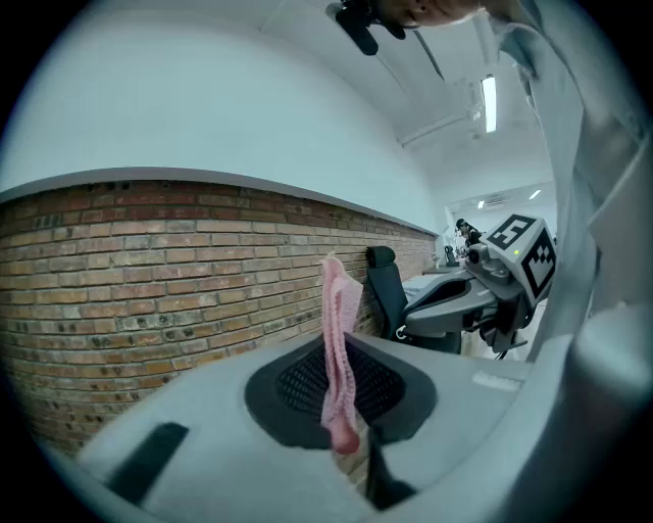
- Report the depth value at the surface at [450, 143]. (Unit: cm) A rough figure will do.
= 208
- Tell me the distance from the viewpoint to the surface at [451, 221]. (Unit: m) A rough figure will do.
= 3.39
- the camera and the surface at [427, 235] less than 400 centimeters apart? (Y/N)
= Y
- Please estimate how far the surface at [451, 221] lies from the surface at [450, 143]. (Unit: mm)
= 1993
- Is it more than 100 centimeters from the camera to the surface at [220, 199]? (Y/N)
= N
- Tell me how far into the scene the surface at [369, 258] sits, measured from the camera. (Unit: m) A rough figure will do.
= 1.24
